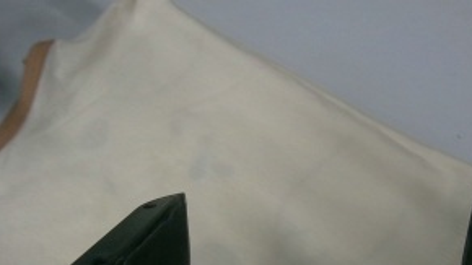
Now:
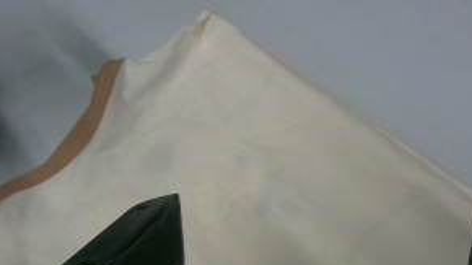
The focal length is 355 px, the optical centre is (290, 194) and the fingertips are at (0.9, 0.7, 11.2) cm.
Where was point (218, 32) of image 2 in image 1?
[150, 6]
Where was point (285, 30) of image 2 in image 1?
out of view
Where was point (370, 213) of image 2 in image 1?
[300, 166]
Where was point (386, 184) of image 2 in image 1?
[315, 137]
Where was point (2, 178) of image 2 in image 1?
out of view
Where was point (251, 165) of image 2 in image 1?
[185, 132]
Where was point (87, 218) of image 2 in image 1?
[23, 199]
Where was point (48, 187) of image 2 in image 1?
out of view
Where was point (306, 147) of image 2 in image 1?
[238, 109]
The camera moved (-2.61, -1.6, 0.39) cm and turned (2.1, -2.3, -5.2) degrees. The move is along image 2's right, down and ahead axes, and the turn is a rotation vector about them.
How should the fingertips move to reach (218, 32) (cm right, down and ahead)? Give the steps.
In image 1: (150, 6)
Lens distortion: small
With the camera's turn undone = (150, 6) rotated by (-2.1, 2.3, 5.2) degrees = (185, 14)
Shift in x = 185 − 218 = -33 px
Pixels from centre = 185 − 290 = -105 px
Depth = (focal length × move right − pixels from centre × move ahead) ÷ shift = (355 × (-2.61) − (-105) × 0.39) ÷ (-33) = (-926.55 − (-40.95)) ÷ (-33) = -885.6 ÷ (-33) = 26.8 cm
Right of the camera = (x − centre x) × depth ÷ focal length = (218 − 290) × 26.8 ÷ 355 = -5.4 cm
Down from the camera = (y − centre y) × depth ÷ focal length = (32 − 194) × 26.8 ÷ 355 = -12.2 cm
Offset = (right, down, depth) − fingertips = (-5.4, -12.2, 26.8) − (0.9, 0.7, 11.2) = (-6.3, -12.9, 15.6) cm
If I closed now, would that point be between the fingertips? no
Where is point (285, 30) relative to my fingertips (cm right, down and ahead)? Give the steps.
In image 1: out of view, so can't triangulate
Depth ≈ 25.4 cm
Right of the camera ≈ -0.4 cm
Down from the camera ≈ -11.9 cm
Offset = (right, down, depth) − fingertips = (-0.4, -11.9, 25.4) − (0.9, 0.7, 11.2) = (-1.3, -12.6, 14.2) cm
If I closed now, would that point be between the fingertips? no
